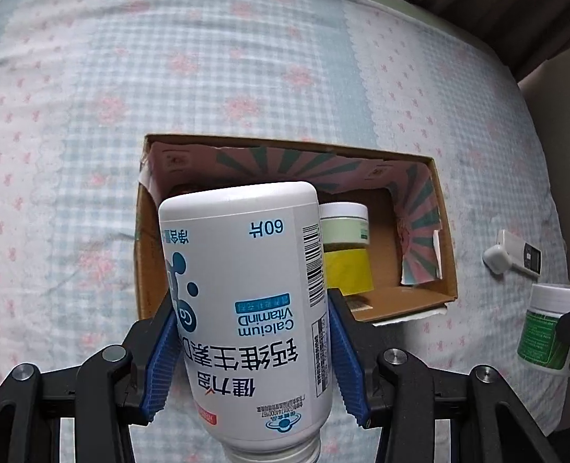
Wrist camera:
Depth check: which is nearer the camera, point [511, 94] or point [84, 184]? Return JSON. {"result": "point [84, 184]"}
Is there a cardboard box in this image? Return JSON. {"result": true}
Is point [428, 28] nearer to the point the photo was taken from than the white bottle near [251, 311]? Return JSON. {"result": false}
From where this photo was taken, how far away is point [422, 330]? [centimetres] No need to be exact. Return JSON. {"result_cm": 41}
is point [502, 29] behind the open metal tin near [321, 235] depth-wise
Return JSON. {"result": null}
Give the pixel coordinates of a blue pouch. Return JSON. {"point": null}
